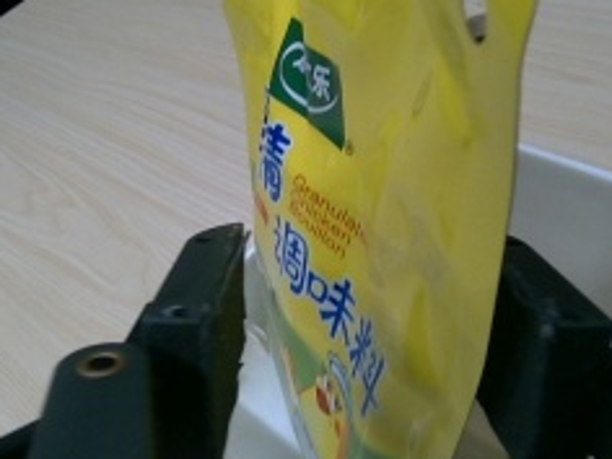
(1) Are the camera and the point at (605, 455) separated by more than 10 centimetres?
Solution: no
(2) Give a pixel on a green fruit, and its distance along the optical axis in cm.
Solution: no green fruit visible
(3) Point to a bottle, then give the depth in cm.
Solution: not in this picture
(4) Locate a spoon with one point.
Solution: no spoon visible
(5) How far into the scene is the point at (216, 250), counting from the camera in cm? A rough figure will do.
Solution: 9 centimetres
